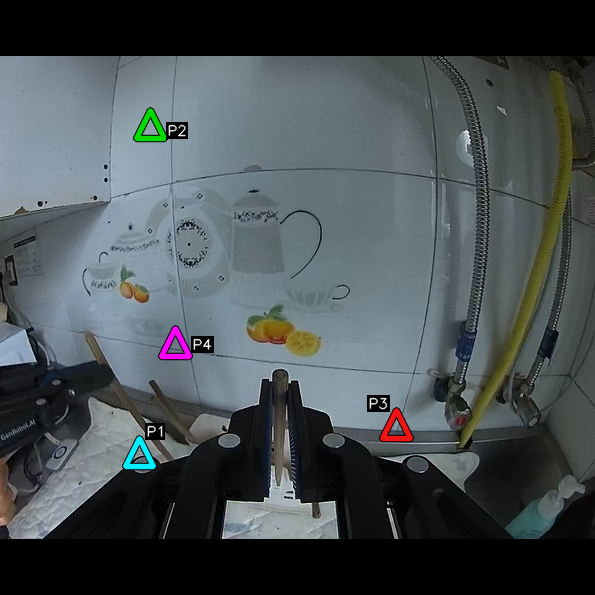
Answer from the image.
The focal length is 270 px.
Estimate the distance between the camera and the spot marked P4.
393 millimetres.
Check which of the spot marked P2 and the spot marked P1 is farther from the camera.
The spot marked P1.
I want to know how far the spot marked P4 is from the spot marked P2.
340 millimetres.
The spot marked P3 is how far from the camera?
371 millimetres.
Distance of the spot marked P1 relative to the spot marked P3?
479 millimetres.
